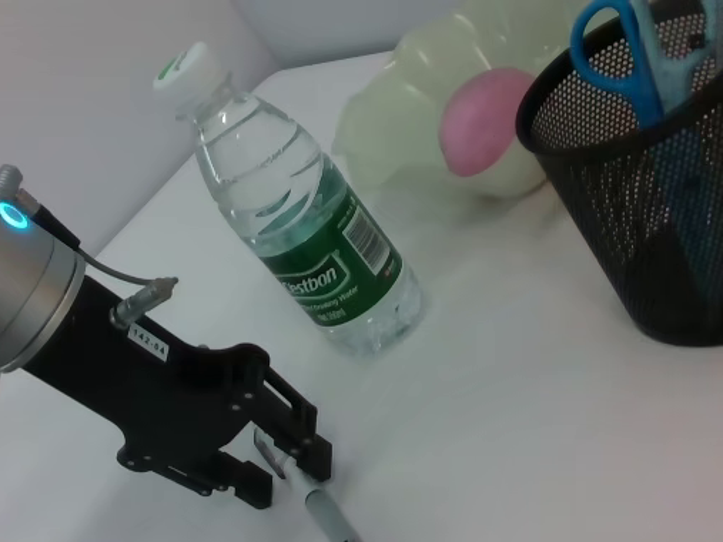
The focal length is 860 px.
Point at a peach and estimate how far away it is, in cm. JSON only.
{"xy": [481, 116], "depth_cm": 45.2}
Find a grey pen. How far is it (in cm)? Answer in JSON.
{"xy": [334, 532], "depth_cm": 38.5}
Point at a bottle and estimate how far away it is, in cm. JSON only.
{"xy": [303, 230], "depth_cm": 41.4}
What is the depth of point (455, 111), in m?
0.466
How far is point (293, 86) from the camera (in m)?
0.863
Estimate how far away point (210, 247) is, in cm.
71.3
